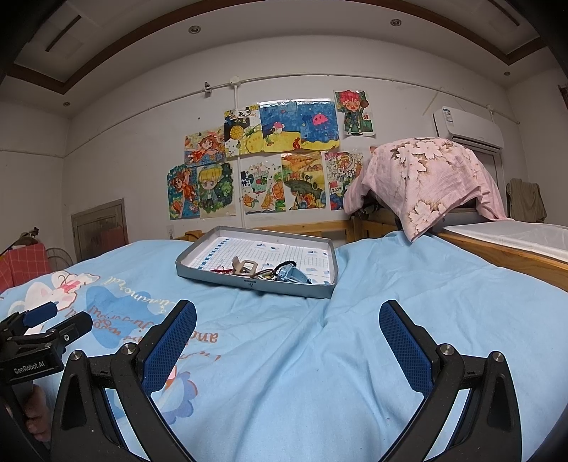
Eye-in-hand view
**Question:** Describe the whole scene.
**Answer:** A gripper with blue pads reaches over a light blue printed cloth, where a grey-rimmed tray holds a few small items on a white sheet with printing. Colourful pictures hang on the white wall behind, with an air conditioner to the right above a heap covered in floral fabric. Another gripper arm is partly visible at the left edge.

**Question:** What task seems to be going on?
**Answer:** Possibly handling the small items in the tray

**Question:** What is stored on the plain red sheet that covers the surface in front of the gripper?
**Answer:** The sheet is light blue with printed designs, not plain red.

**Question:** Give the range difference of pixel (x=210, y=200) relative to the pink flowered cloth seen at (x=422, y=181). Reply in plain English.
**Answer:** I'd say 0.84 m.

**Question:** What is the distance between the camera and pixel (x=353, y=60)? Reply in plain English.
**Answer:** Estimated at 1.17 m.

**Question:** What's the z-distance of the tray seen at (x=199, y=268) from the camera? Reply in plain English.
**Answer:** 0.48 m.

